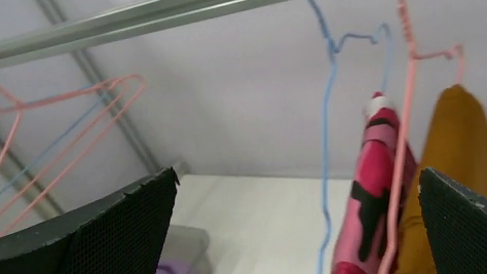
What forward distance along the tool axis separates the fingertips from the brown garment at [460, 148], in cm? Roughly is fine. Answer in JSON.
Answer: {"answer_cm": 15}
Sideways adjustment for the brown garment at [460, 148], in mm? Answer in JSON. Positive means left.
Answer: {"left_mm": -157}
